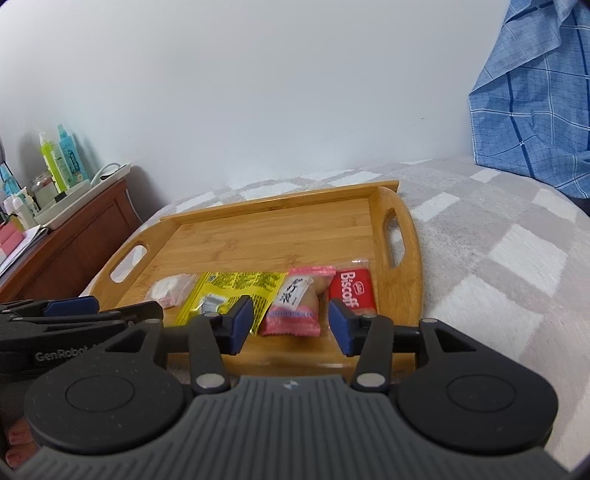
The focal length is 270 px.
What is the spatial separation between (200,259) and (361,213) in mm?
205

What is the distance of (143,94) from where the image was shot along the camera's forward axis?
0.528 meters

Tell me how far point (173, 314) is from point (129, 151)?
57.4cm

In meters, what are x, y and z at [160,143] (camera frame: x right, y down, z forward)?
(-0.325, -0.229, 0.599)

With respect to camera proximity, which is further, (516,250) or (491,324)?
(516,250)

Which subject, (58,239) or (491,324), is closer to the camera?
(491,324)

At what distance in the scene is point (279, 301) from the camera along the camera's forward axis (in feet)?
0.665

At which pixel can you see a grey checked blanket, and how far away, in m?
(498, 259), 0.213 m

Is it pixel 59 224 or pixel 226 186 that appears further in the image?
pixel 226 186

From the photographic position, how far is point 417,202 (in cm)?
33.6

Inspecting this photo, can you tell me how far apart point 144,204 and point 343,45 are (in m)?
0.652

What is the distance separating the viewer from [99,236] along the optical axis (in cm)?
49.7

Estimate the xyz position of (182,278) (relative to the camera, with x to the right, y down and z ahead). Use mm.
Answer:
(-114, 44, 268)

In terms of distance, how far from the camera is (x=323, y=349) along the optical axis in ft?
0.574

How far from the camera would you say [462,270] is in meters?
0.216

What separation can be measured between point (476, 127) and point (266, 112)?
43.7 centimetres

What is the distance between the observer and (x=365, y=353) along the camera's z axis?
0.233ft

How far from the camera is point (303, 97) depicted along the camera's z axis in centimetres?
50.4
